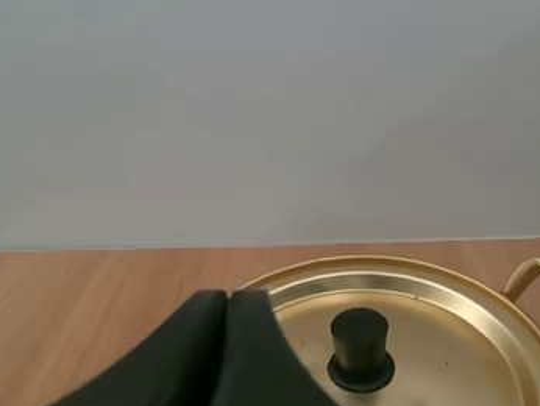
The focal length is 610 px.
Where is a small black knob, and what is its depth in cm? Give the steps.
Position in the image: (359, 366)
Endpoints: (361, 308), (361, 392)
Apparent span = 392 - 308 = 84 px
Actual span ~ 3.2 cm
Depth = focal length * actual span / apparent span = 610 * 3.2 / 84 = 23.2 cm
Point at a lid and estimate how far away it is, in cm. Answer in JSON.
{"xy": [439, 364], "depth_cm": 25.2}
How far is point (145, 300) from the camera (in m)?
0.420
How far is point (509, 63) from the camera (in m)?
0.395
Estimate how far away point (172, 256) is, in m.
0.461
